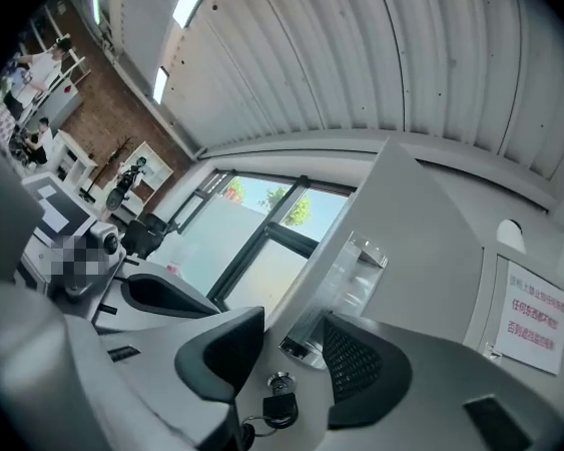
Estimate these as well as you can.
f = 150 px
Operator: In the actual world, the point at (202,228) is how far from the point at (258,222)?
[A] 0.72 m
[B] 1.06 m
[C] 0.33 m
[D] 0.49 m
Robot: B
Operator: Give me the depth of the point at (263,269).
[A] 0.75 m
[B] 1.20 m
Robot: B
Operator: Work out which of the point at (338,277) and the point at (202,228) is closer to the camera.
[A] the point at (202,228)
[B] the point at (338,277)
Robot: B
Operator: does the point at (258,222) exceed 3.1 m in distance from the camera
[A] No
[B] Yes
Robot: A
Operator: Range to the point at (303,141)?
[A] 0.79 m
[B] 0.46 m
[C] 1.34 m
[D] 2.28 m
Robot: C
